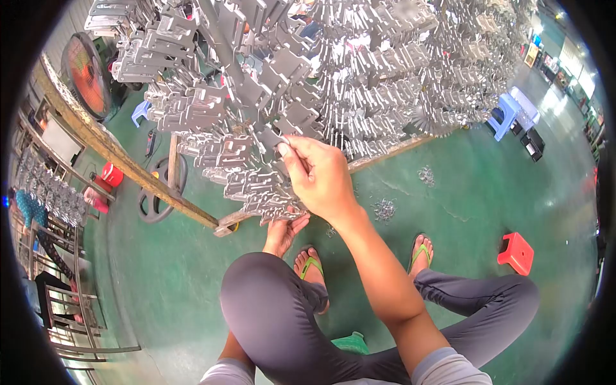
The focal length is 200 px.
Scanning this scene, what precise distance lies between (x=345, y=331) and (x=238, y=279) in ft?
2.003

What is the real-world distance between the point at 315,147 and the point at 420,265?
62.9 centimetres

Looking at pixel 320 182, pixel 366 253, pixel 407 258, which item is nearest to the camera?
pixel 320 182

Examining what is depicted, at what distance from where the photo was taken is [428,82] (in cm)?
44.7

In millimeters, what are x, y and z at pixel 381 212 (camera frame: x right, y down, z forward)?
(300, 93, 800)

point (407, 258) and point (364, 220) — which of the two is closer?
point (364, 220)

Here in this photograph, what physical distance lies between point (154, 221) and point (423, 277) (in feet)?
4.427

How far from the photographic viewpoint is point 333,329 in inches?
23.97

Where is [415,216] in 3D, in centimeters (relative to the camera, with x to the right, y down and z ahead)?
(46.1, 11.4, 78.0)

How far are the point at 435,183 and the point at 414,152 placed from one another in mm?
199

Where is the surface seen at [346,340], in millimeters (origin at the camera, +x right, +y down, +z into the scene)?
(118, 505, 518)

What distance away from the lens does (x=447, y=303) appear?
1.240 feet

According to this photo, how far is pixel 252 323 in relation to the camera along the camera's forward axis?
204 mm

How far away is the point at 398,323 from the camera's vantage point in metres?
0.266

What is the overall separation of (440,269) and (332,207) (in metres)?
0.718

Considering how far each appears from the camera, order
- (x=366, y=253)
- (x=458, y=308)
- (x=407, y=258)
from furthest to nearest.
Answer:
(x=407, y=258)
(x=458, y=308)
(x=366, y=253)

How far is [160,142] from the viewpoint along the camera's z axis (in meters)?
1.268

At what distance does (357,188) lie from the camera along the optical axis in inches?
34.29

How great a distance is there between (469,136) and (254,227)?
1.401 m

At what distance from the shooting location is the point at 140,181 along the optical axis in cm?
32.9

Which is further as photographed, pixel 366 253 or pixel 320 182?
pixel 366 253

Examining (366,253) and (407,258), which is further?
(407,258)

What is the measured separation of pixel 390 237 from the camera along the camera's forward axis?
761mm
